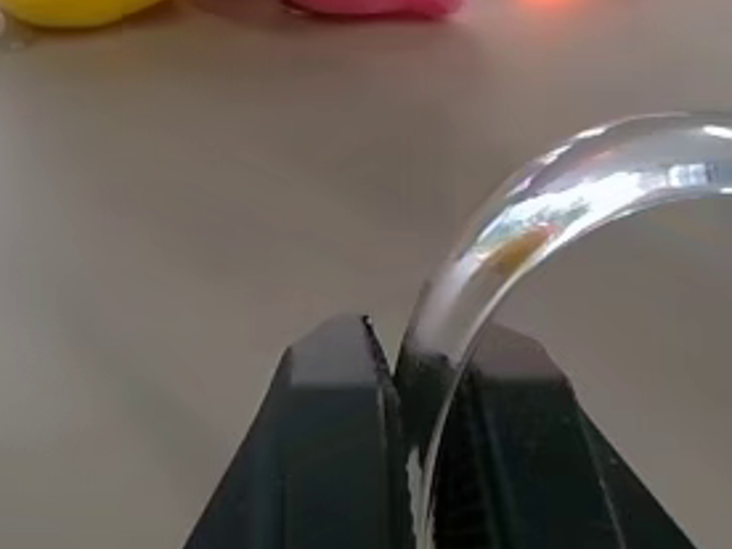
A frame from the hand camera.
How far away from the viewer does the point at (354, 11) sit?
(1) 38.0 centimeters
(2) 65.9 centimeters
1
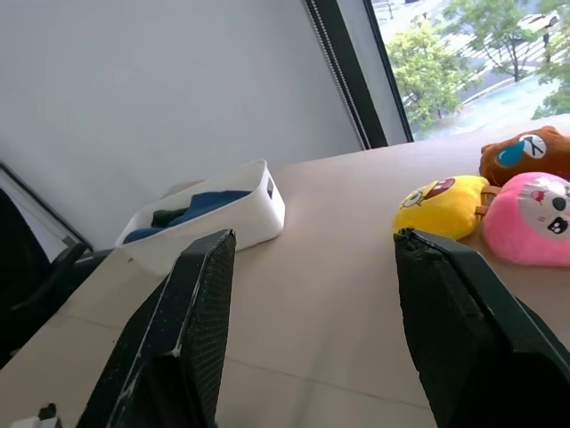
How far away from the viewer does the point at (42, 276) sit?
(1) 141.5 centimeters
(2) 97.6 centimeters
2
